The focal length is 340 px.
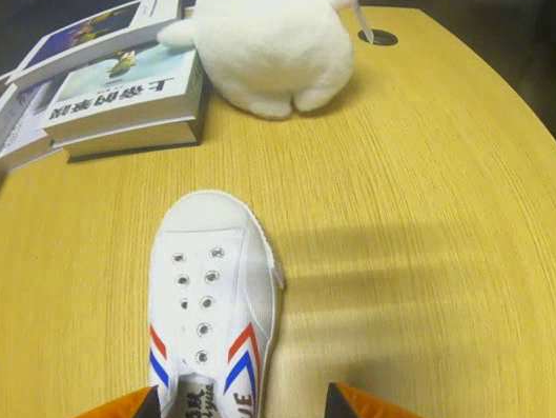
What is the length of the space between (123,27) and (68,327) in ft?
1.28

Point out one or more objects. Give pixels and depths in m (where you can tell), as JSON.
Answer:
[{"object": "white shoe", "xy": [212, 329]}, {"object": "white plush duck", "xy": [273, 39], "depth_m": 0.258}, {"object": "light wooden table", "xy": [452, 286], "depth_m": 0.239}]

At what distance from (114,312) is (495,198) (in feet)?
1.18

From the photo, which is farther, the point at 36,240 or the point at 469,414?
the point at 36,240

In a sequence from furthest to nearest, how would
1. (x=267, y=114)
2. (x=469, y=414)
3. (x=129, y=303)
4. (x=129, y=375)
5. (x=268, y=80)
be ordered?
(x=267, y=114) > (x=268, y=80) > (x=129, y=303) > (x=129, y=375) > (x=469, y=414)

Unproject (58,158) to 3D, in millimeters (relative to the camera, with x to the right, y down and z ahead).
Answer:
(-265, -82, 361)

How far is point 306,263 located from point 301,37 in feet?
0.71

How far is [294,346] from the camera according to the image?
228 millimetres

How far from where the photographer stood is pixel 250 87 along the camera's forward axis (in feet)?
1.02

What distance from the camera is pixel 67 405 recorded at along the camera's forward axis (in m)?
0.21

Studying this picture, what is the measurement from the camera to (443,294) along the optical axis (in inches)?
9.34

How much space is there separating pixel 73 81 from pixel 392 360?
1.485 ft

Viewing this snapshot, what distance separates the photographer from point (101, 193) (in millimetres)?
321

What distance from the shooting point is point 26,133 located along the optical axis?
35.9cm

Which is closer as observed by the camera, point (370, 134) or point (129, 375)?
point (129, 375)

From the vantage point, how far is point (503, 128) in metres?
0.32

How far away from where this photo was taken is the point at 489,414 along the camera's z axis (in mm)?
180

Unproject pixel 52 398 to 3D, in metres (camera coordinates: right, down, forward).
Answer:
(-0.199, 0.186, 0.212)
